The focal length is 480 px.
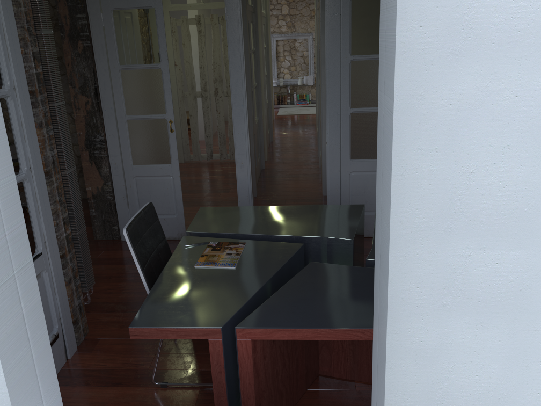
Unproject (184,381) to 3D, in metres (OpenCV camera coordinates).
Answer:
(-0.47, 0.98, 2.69)

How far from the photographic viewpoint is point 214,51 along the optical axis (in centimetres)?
663

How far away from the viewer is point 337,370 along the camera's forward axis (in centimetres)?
263

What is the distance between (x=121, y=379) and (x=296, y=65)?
10385 mm

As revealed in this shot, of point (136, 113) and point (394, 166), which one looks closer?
point (394, 166)

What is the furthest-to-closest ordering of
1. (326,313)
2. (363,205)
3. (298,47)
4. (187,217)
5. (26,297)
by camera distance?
(298,47)
(187,217)
(363,205)
(326,313)
(26,297)

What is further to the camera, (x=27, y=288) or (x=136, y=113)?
(x=136, y=113)

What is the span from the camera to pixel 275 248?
2695 millimetres

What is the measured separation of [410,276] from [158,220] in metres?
1.82

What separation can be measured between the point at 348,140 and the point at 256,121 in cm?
232

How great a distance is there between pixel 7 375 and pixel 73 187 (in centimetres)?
181

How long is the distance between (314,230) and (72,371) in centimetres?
163

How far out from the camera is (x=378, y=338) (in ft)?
4.07

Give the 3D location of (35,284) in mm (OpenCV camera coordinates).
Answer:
(-664, 229, 1357)

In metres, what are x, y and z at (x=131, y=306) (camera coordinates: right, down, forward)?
(-0.99, 0.74, 3.43)

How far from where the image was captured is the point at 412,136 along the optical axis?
115cm

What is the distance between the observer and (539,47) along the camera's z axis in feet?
3.49

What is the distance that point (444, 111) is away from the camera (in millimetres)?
1127

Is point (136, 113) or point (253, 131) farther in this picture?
point (253, 131)

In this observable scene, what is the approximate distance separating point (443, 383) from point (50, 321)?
7.23 feet

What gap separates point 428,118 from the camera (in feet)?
3.72

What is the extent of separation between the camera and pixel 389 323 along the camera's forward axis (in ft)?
4.38

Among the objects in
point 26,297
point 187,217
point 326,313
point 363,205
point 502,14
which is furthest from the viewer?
point 187,217
